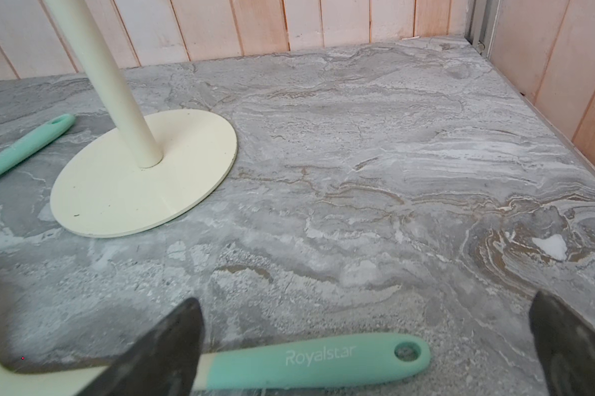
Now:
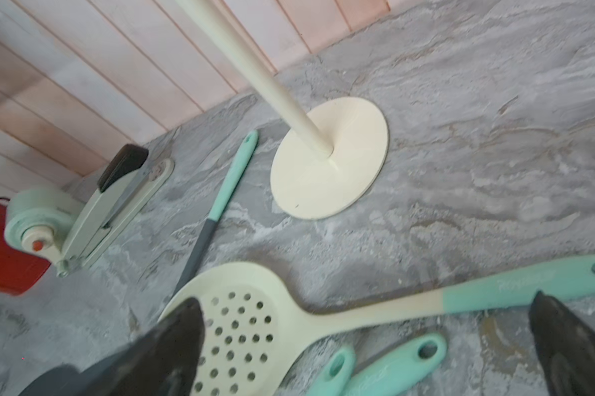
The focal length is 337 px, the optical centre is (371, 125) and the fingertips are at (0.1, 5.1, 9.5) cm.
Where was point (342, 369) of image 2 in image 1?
out of view
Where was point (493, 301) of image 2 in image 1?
[273, 377]
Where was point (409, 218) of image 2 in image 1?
[217, 259]
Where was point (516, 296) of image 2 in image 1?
[304, 374]
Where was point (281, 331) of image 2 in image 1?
out of view
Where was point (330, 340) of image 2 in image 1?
out of view
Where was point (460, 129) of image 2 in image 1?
[312, 174]
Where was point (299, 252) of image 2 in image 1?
[46, 277]
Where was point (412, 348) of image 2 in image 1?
out of view
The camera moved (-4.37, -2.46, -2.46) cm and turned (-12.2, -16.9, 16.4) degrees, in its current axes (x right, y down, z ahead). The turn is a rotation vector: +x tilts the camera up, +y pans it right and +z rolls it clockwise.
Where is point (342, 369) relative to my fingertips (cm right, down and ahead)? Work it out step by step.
In image 1: out of view, so can't triangulate
Estimated depth ~ 21.8 cm
Right of the camera ~ -1.9 cm
Down from the camera ~ 14.8 cm
From the fingertips = (right, down, depth) - fingertips = (-1.9, 14.8, 21.8) - (0.1, 5.1, 9.5) = (-2.0, 9.7, 12.3) cm
Would closing now pinch that exact spot? no
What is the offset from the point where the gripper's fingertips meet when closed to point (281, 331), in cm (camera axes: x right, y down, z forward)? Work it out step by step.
In image 1: out of view, so can't triangulate
Estimated depth ~ 27.1 cm
Right of the camera ~ -7.2 cm
Down from the camera ~ 15.5 cm
From the fingertips = (right, down, depth) - fingertips = (-7.2, 15.5, 27.1) - (0.1, 5.1, 9.5) = (-7.3, 10.4, 17.6) cm
Would closing now pinch that exact spot? no
